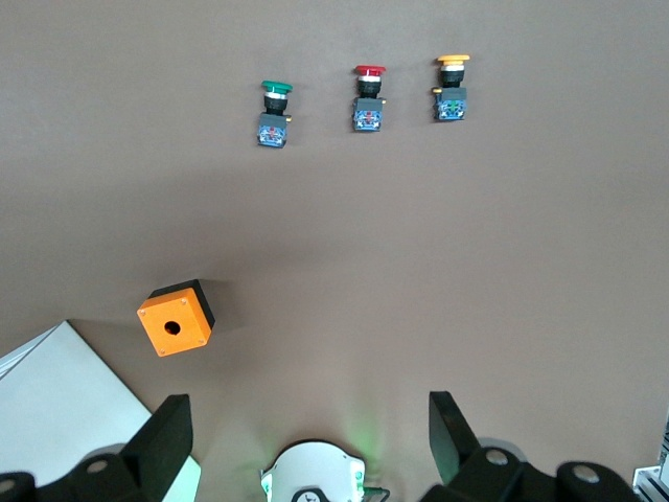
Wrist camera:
[request] How far sideways must you move the gripper to be aligned with the orange box seen at <178, 319>?
[reply] 20.1 centimeters to the left
[request] From the fingertips, how far forward (along the gripper axis) is the orange box seen at <178, 319>?
[reply] 37.9 centimeters
